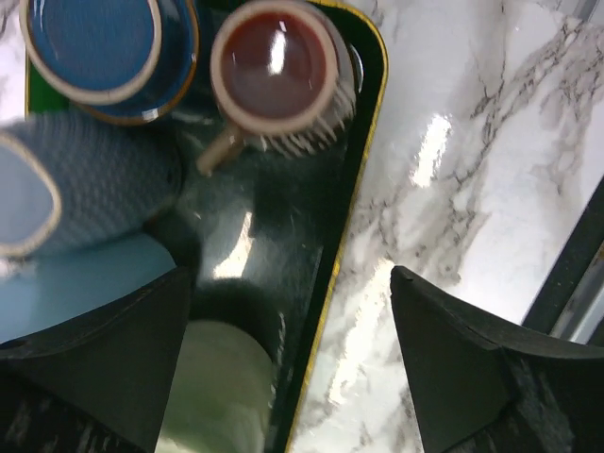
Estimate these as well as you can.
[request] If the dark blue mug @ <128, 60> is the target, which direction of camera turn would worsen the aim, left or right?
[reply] right
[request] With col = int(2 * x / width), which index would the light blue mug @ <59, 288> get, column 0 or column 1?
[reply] column 0
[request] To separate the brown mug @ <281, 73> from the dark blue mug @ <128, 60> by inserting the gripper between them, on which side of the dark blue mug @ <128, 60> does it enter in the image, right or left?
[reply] right
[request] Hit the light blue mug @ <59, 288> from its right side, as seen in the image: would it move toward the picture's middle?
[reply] no
